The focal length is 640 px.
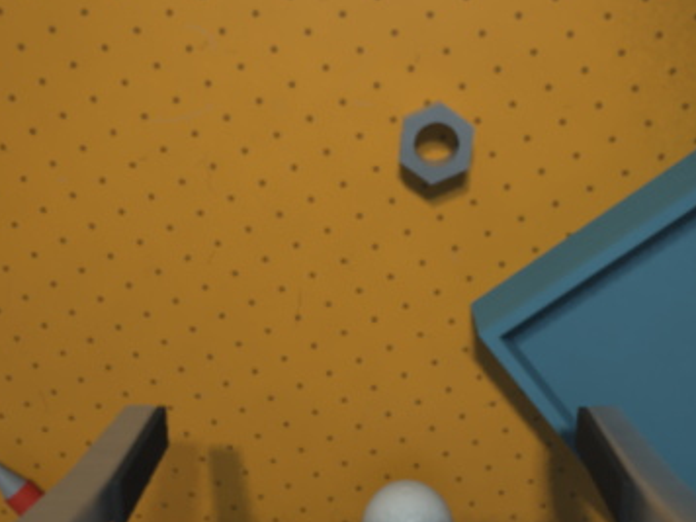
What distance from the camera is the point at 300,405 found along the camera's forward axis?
0.21 meters

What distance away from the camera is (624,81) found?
169 mm

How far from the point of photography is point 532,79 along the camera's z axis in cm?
17.1

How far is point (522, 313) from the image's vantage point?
0.567 feet

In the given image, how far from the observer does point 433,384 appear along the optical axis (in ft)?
0.68

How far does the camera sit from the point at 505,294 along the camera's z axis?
0.18 metres

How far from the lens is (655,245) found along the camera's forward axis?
0.595 ft

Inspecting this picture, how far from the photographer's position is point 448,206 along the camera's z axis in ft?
0.61
